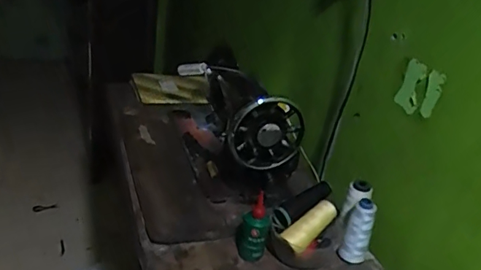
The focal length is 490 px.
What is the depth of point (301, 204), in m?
0.801
